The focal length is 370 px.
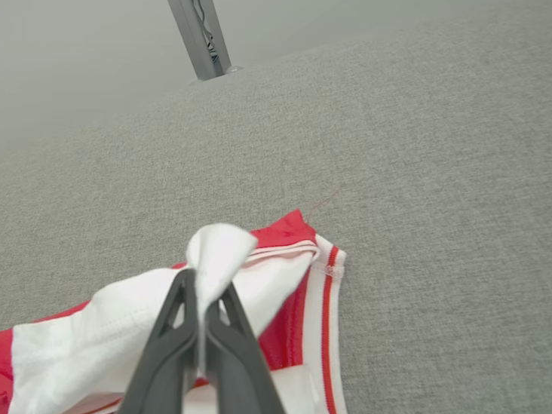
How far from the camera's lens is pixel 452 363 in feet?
0.539

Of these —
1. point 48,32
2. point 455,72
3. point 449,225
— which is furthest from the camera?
point 48,32

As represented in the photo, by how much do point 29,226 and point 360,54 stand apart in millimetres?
330

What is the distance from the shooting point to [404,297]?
7.37 inches

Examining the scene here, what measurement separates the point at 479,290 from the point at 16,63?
0.790 m

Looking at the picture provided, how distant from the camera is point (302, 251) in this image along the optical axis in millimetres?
167

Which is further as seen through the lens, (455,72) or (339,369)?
(455,72)

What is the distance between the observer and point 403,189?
23.6 centimetres

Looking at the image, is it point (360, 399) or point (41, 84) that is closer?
point (360, 399)

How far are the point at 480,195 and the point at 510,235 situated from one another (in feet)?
0.094

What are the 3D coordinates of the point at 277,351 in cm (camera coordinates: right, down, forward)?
(0.1, 6.6, 16.9)

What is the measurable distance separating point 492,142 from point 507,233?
71 millimetres

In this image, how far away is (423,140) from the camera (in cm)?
26.3

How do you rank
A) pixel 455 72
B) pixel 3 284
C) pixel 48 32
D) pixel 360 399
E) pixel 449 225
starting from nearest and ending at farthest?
pixel 360 399
pixel 449 225
pixel 3 284
pixel 455 72
pixel 48 32

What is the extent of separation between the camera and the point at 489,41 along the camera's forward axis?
1.124 feet

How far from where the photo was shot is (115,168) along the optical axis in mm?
313

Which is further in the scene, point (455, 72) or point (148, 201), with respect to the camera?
point (455, 72)

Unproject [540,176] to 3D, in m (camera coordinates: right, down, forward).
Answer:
(0.138, -0.015, 0.228)

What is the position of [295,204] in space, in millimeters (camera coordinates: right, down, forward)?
(11, -1, 241)

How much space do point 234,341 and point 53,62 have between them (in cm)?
75.9

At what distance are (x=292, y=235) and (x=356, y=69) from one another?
21.8cm

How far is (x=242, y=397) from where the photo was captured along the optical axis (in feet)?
0.197

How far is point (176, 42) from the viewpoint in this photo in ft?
2.150
